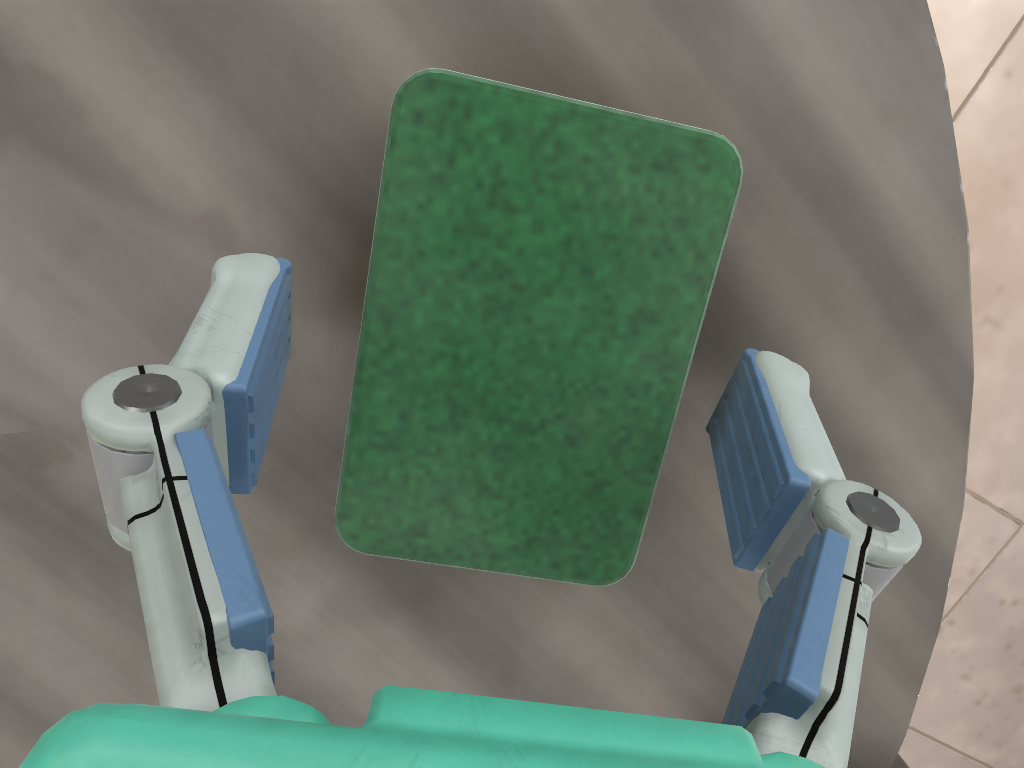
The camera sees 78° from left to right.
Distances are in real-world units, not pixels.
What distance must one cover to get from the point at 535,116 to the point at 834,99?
7.9 cm

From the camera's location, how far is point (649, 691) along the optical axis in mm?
184

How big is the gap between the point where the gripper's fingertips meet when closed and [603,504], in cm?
3.4

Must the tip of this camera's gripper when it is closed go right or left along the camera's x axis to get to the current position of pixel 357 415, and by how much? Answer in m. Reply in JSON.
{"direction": "left", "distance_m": 0.031}

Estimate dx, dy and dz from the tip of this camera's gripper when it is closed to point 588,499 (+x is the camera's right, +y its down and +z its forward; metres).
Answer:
(0.015, 0.027, 0.003)

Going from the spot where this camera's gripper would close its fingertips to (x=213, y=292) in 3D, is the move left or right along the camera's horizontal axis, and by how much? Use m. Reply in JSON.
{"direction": "left", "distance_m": 0.052}

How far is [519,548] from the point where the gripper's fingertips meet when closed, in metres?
0.038

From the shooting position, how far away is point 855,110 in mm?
143

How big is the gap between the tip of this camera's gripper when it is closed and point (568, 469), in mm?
23

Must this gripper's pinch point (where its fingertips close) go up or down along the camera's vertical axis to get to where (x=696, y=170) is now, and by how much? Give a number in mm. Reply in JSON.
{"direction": "up", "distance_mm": 35}

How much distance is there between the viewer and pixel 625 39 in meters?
0.136

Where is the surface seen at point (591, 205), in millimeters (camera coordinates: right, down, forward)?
(14, -32, 114)

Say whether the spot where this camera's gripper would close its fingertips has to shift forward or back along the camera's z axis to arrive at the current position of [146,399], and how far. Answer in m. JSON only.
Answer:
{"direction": "back", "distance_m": 0.047}

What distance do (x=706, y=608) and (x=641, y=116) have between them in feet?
0.436

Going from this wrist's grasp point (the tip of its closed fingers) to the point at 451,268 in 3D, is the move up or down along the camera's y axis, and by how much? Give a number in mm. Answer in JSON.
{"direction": "up", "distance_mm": 18}

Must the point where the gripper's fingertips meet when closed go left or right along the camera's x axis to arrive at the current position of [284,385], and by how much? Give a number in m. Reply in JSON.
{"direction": "left", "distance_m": 0.056}

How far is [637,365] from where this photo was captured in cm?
12.3

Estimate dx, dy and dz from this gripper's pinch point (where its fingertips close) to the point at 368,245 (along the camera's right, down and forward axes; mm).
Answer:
(-34, -29, 17)

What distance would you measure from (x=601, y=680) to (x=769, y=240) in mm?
129

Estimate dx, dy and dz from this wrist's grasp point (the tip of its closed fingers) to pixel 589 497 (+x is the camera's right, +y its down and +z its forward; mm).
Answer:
(15, 27, 3)
